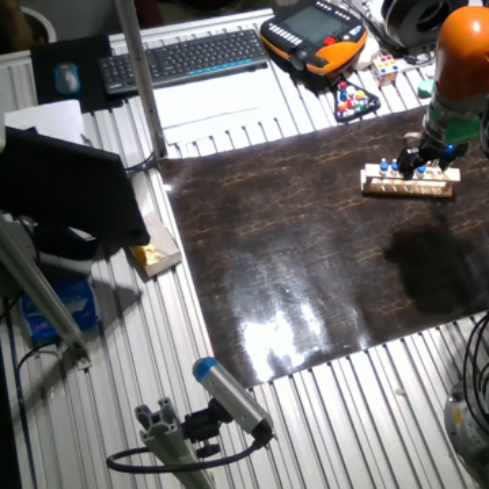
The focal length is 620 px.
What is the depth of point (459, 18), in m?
0.959
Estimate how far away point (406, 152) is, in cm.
123.5
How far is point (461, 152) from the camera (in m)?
1.291
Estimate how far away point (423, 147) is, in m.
1.228
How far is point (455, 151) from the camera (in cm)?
130.8
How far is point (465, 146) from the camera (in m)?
1.270
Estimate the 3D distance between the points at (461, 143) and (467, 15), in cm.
35.3
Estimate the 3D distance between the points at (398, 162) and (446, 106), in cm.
21.7
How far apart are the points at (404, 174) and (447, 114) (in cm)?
22.3
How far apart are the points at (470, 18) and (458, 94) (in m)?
0.129
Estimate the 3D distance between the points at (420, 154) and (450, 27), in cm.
31.4
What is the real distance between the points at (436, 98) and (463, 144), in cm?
19.9
